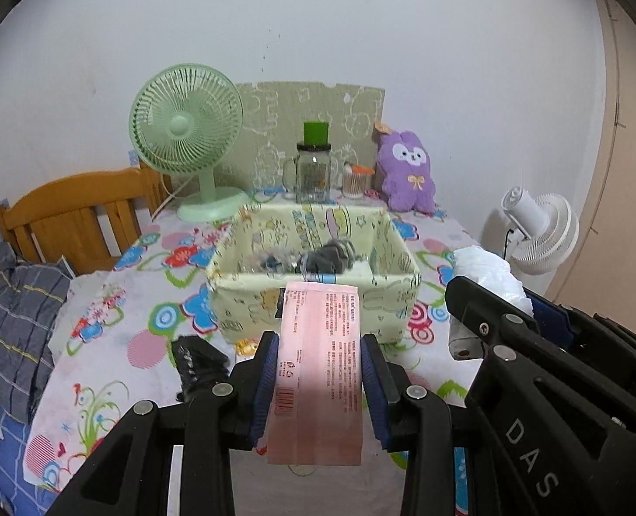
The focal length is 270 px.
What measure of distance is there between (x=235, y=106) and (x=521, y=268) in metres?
0.88

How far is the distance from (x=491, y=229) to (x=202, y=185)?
3.052 ft

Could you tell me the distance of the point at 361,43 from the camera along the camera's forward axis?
0.49 m

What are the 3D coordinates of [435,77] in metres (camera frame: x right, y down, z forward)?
(0.310, -0.484, 0.548)

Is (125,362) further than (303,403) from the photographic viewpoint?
Yes

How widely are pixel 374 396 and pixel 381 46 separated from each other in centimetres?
72.1

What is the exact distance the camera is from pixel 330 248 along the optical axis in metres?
0.30

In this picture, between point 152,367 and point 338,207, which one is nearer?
point 152,367

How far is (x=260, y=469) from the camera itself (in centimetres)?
16.5

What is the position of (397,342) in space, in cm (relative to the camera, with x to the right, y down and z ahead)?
(8.8, 9.2, 27.6)

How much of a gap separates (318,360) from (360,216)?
264 mm

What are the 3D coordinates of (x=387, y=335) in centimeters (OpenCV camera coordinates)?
(7.3, 8.1, 26.7)

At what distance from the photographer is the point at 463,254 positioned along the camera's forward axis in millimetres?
128

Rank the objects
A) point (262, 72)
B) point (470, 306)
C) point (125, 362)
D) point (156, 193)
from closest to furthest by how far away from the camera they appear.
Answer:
point (470, 306) < point (125, 362) < point (262, 72) < point (156, 193)

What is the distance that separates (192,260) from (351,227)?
256 mm

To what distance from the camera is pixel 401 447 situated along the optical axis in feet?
0.20

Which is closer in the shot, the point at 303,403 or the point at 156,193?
the point at 303,403

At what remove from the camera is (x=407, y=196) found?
572 millimetres

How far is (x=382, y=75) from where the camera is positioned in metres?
0.55

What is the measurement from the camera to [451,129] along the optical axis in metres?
0.63

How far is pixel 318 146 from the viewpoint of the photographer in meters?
0.51

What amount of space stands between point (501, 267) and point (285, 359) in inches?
4.42

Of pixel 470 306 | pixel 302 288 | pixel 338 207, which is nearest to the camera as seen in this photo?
pixel 470 306
